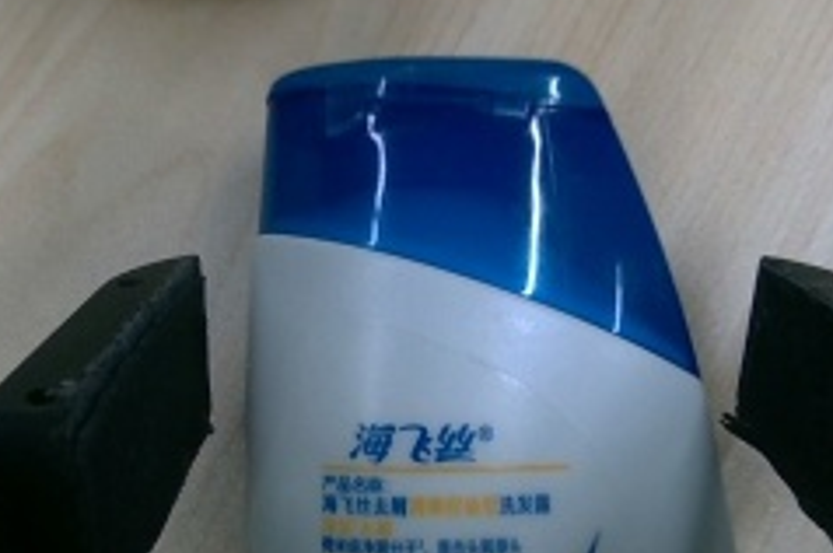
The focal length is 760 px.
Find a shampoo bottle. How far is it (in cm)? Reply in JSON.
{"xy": [491, 411], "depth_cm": 7.8}
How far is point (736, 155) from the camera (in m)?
0.115
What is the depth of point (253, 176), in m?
0.119
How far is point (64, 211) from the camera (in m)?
0.120
